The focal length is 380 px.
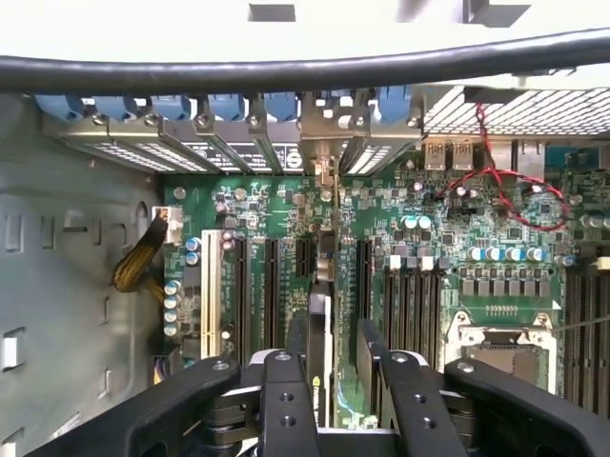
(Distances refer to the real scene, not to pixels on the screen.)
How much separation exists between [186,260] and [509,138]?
21.7cm

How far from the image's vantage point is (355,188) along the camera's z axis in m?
0.254

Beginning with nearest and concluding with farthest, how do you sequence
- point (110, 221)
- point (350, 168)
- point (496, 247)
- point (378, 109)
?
point (378, 109) < point (110, 221) < point (350, 168) < point (496, 247)

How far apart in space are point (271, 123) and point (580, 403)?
277mm

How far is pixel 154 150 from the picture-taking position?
176mm

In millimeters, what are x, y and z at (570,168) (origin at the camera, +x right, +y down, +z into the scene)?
(181, -43, 252)

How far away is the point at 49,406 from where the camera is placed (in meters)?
0.156

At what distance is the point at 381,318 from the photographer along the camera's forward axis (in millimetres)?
253

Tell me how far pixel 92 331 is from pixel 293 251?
0.411 feet

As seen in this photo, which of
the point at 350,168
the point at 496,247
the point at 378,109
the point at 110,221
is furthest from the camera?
the point at 496,247

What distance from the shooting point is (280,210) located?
255mm

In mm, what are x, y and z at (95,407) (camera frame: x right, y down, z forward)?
(-108, 90, 191)

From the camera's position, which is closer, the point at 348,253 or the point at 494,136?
the point at 494,136

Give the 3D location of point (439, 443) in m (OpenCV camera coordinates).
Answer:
(0.025, 0.039, 0.069)

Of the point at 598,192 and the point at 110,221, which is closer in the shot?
the point at 110,221

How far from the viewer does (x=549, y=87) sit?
10.5 centimetres

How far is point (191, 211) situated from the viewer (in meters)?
0.256

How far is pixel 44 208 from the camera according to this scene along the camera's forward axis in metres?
0.150

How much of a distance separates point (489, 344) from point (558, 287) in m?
0.061

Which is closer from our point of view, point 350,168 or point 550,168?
point 350,168

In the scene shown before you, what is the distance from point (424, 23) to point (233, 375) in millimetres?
273

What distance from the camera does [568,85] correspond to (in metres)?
0.104

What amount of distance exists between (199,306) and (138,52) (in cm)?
18.4
